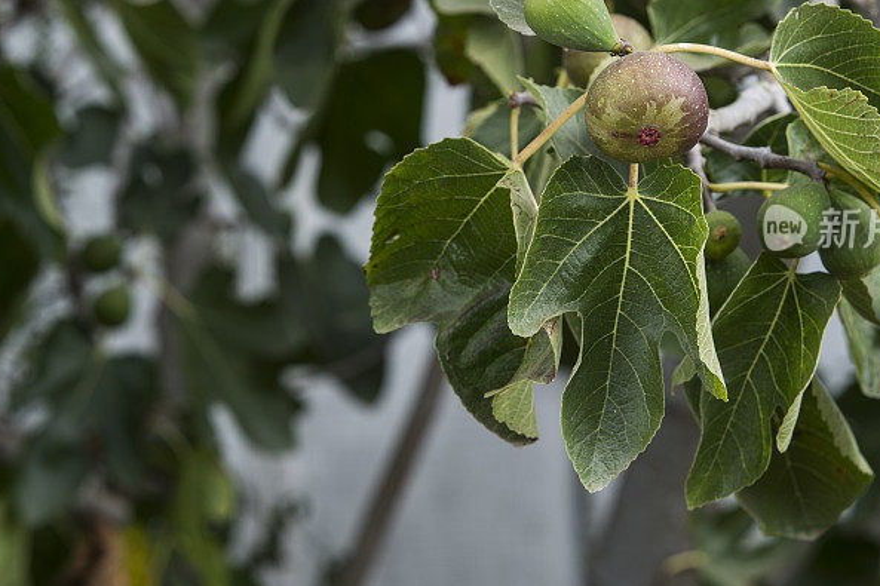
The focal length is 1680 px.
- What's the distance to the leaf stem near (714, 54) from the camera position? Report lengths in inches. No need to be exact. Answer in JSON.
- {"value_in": 23}
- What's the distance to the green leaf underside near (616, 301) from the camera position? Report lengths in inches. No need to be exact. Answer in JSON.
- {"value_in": 23}
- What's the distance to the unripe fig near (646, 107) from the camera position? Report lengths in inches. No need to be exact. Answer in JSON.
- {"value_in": 21}
